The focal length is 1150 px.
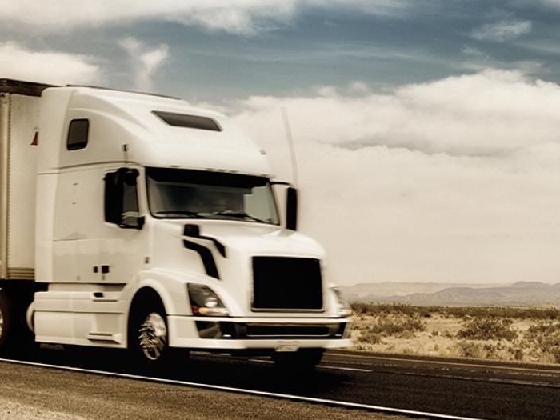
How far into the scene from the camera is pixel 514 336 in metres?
41.1

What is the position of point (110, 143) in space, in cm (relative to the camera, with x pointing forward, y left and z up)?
(1662, 241, 95)

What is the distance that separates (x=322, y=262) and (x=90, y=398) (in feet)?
13.7

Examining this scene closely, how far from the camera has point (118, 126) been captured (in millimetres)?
16571

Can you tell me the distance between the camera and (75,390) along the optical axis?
13.6 m

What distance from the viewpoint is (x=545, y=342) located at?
3328 cm

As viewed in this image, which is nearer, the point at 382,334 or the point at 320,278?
the point at 320,278

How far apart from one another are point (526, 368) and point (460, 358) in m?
3.67

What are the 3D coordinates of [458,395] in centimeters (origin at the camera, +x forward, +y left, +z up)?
(1345, -211, -219)

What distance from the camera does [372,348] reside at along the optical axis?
31.3 meters

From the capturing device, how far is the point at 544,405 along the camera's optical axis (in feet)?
41.1

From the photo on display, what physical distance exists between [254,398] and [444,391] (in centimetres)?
249

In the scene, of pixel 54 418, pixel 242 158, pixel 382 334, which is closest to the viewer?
pixel 54 418

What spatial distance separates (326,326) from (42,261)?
510 centimetres

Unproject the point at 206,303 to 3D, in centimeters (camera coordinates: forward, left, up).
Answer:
(1471, 93, -118)

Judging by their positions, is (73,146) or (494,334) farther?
(494,334)

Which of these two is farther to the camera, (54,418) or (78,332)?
(78,332)

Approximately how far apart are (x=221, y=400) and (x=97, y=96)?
20.9ft

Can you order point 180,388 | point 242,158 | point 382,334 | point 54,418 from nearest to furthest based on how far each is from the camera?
point 54,418 < point 180,388 < point 242,158 < point 382,334

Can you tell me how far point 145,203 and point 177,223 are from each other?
2.08 ft

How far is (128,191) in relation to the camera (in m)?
16.2

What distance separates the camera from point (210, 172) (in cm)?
1643

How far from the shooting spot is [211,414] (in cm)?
1143
